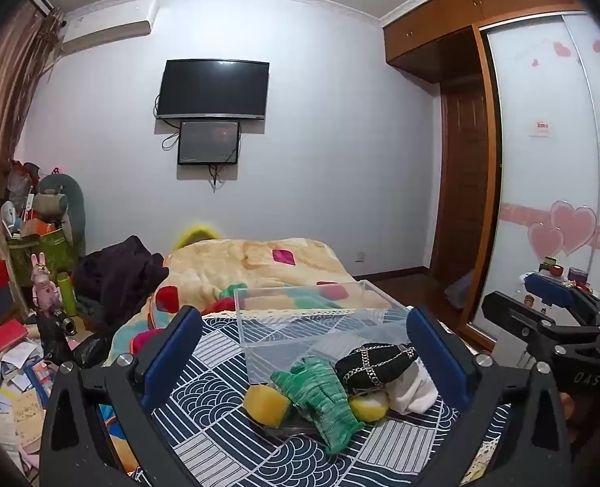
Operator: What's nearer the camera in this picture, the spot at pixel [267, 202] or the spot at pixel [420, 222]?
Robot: The spot at pixel [267, 202]
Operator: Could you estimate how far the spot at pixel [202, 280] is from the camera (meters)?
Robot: Approximately 0.74 m
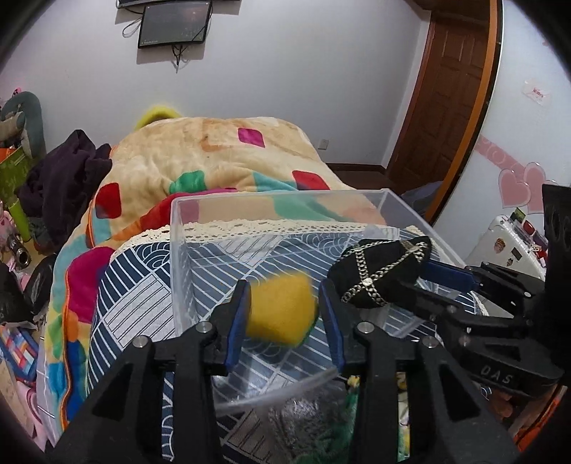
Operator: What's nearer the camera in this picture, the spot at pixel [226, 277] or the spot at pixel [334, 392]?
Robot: The spot at pixel [334, 392]
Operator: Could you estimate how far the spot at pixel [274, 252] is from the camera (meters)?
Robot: Approximately 0.24 m
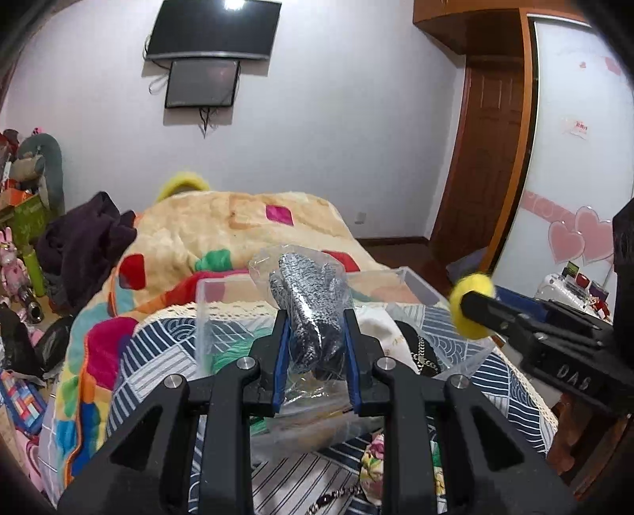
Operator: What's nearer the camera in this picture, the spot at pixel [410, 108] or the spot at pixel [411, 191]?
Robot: The spot at pixel [410, 108]
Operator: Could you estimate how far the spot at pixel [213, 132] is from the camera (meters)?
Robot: Approximately 1.16 m
